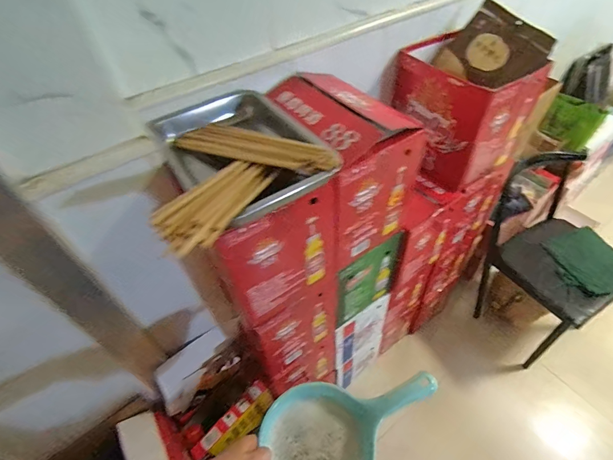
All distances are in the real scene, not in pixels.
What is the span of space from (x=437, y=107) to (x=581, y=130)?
0.995 m

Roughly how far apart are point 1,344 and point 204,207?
0.560m

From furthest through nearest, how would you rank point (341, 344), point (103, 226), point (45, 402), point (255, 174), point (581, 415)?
point (581, 415), point (341, 344), point (45, 402), point (103, 226), point (255, 174)

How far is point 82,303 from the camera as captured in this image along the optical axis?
70.5 centimetres

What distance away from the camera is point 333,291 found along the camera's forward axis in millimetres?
789

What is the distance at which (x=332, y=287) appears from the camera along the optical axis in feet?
2.551

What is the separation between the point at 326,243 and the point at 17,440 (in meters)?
0.699

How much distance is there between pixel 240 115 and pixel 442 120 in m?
0.481

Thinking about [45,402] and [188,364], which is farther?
[188,364]

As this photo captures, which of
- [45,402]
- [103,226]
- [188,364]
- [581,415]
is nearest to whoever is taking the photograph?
[103,226]

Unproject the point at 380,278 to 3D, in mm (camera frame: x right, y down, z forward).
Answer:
(194, 127, 906)

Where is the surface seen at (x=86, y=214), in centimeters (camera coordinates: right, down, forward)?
(-33.4, -2.3, 52.7)

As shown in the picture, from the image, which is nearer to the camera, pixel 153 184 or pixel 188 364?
pixel 153 184

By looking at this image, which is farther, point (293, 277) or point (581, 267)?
point (581, 267)

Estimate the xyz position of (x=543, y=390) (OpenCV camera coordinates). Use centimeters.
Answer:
(100.7, 67.9, 145.4)

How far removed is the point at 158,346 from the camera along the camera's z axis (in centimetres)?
77.3

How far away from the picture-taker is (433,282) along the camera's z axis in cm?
123.6

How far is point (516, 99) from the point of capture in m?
0.748

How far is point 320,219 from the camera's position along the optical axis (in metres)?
0.590

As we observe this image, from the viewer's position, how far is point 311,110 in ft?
2.092

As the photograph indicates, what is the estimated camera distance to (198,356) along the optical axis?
0.838m

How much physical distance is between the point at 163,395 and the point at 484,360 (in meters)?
1.279

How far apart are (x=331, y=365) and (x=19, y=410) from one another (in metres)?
0.758
